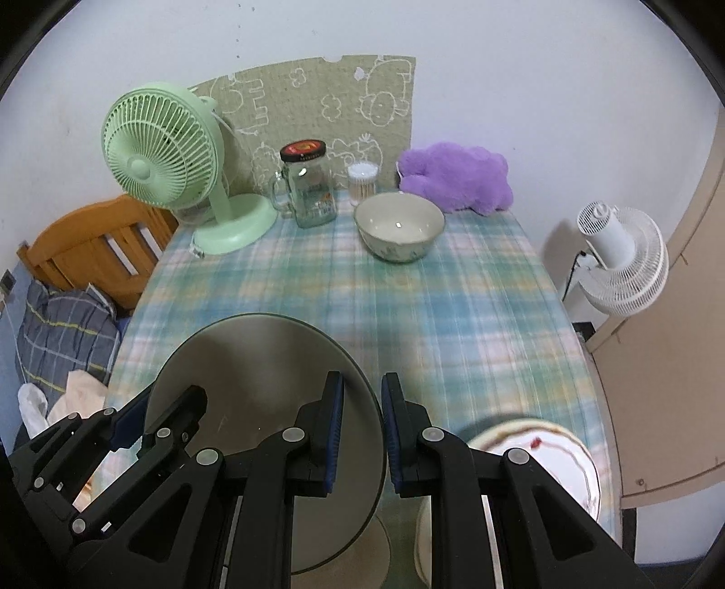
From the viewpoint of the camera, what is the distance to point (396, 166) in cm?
47.3

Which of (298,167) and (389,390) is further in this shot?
(298,167)

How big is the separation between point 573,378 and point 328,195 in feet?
1.487

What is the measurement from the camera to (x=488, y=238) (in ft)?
1.443

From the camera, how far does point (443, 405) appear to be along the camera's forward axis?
0.283 metres

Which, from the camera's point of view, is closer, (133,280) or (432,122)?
(432,122)

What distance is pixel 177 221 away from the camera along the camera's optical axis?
56.9 cm

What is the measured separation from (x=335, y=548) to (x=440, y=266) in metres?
0.380

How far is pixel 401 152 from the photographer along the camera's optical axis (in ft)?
1.574

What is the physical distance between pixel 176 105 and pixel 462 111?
0.467m

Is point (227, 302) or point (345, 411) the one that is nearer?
point (345, 411)

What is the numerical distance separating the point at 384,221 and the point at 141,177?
0.367 m

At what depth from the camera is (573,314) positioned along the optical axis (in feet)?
3.214

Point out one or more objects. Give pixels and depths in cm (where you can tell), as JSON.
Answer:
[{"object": "table", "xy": [400, 302], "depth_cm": 36.6}, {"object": "white fan", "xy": [621, 263]}]

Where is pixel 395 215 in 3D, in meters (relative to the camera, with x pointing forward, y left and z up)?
(0.409, -0.054, 0.144)

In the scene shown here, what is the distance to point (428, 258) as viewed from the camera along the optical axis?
412 mm

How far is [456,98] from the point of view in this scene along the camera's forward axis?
378 millimetres

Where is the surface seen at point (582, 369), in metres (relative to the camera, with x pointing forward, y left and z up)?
(0.289, -0.306, -0.083)
